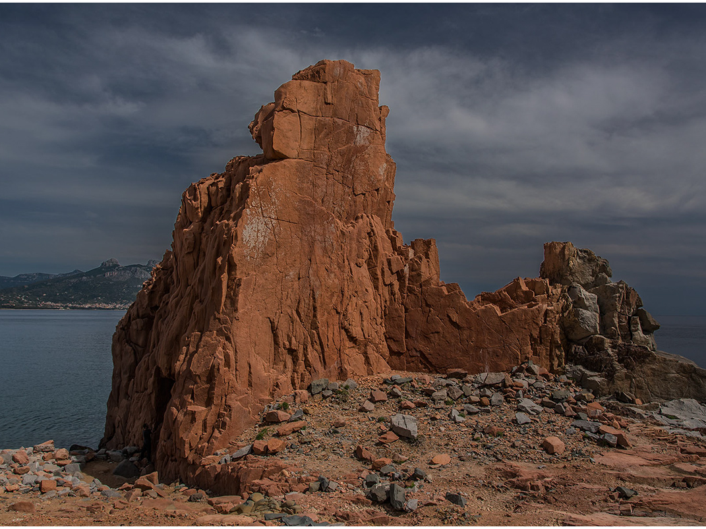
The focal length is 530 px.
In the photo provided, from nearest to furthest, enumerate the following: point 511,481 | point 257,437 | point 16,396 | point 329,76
point 511,481 → point 257,437 → point 329,76 → point 16,396

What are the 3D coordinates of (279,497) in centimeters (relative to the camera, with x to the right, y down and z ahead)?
(-178, 561, 1276)

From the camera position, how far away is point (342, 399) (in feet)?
57.2

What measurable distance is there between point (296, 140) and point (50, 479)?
45.1ft

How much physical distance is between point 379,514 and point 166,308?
1349 cm

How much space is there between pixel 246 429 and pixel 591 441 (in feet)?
34.3

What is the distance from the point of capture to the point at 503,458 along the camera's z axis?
14928 millimetres

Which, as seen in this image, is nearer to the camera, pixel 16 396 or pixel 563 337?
pixel 563 337

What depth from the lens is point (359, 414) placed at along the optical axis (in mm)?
16864

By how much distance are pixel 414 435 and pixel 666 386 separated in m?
10.3

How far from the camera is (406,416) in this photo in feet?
53.1

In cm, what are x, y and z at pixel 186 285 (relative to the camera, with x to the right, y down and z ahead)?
(-634, 80, 2013)

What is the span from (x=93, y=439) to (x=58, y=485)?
42.1ft

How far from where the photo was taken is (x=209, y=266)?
59.2ft

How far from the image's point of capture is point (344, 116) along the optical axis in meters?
19.9

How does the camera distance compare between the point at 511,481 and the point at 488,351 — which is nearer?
the point at 511,481

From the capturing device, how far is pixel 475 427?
16.3 meters

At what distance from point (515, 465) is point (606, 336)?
9.47 metres

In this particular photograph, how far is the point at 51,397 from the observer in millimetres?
38924

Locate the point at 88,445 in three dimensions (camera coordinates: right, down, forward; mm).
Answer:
(-13353, 9114, 26687)

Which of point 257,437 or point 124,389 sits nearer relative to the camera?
point 257,437

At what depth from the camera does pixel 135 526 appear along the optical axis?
1166 cm

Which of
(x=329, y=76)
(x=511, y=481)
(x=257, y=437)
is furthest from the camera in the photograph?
(x=329, y=76)
